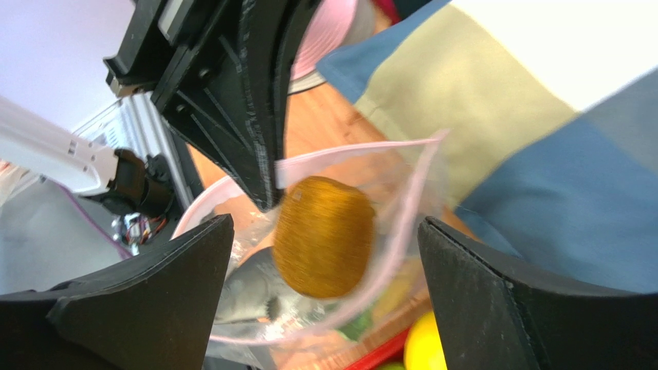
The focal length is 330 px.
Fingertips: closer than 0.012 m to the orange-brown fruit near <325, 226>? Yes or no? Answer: No.
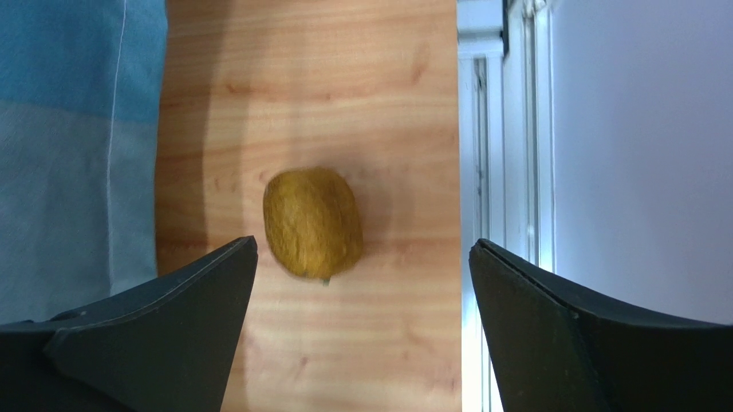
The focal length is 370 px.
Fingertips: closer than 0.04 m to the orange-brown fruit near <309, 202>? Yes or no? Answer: No.
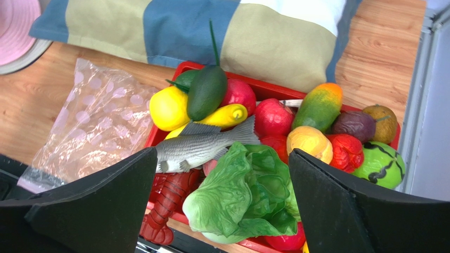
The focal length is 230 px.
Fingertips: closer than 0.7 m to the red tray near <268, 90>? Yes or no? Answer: Yes.
